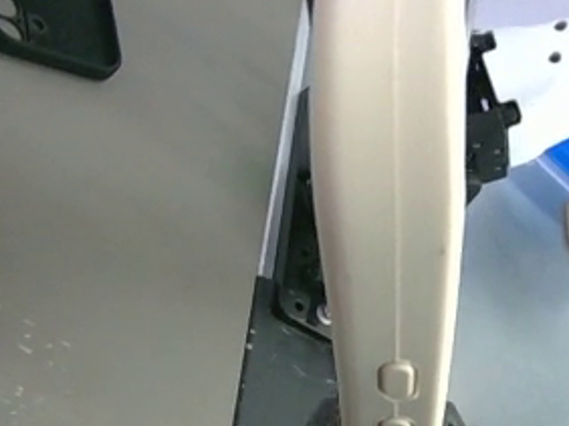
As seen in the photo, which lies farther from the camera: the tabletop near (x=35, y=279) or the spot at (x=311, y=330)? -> spot at (x=311, y=330)
